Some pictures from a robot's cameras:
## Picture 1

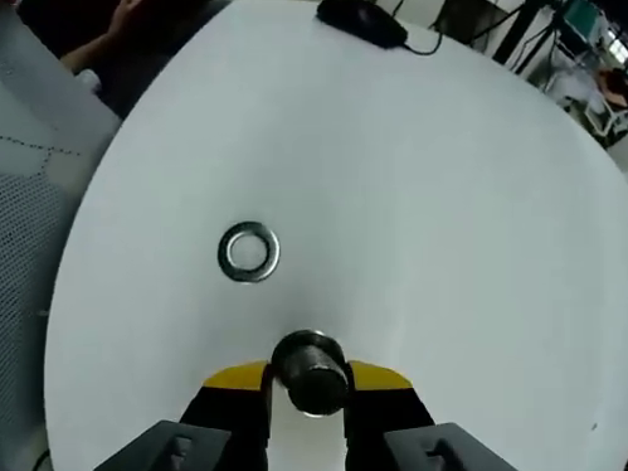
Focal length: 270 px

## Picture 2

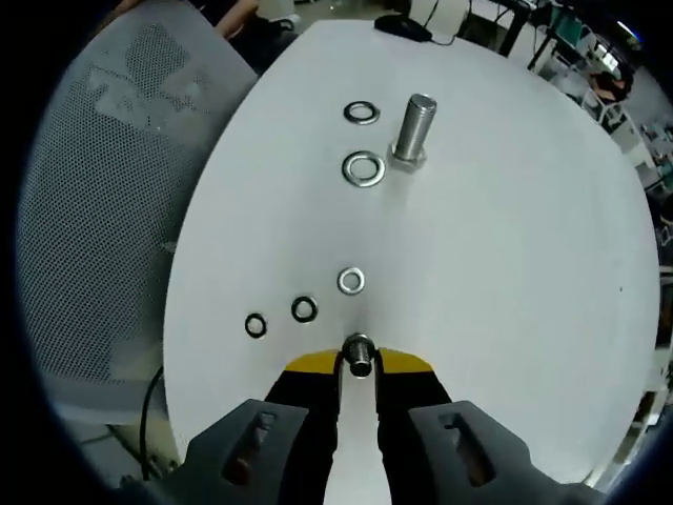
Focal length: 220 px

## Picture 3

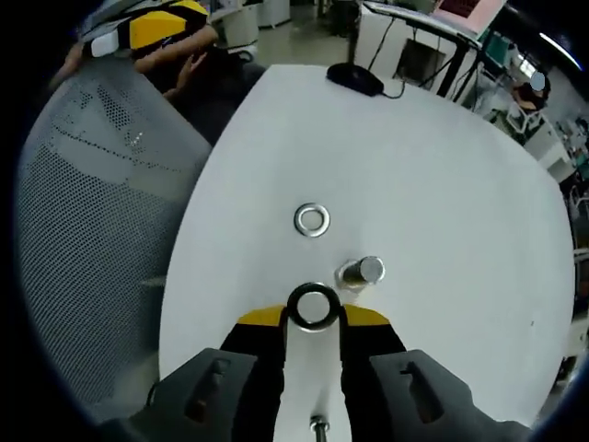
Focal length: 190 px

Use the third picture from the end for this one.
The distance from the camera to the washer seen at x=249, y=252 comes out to 15 centimetres.
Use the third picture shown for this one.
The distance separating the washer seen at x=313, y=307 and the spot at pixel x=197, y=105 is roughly 77 centimetres.
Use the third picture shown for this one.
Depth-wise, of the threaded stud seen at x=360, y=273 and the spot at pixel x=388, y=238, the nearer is the threaded stud seen at x=360, y=273.
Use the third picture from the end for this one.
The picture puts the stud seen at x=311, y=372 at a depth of 7 centimetres.
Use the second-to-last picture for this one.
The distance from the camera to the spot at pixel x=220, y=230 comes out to 17 centimetres.
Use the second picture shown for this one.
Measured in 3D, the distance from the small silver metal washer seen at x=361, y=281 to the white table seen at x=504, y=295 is 12 centimetres.
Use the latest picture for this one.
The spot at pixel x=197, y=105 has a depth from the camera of 55 centimetres.
